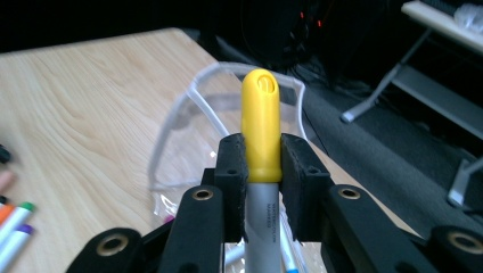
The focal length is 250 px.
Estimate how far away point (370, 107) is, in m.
1.842
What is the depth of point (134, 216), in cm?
33.9
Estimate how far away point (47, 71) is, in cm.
47.2
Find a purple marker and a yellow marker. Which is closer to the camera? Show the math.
Purple marker: pixel (18, 236), depth ≈ 28.0 cm
Yellow marker: pixel (260, 94), depth ≈ 11.3 cm
Compare the depths: 11.3 < 28.0
Answer: yellow marker
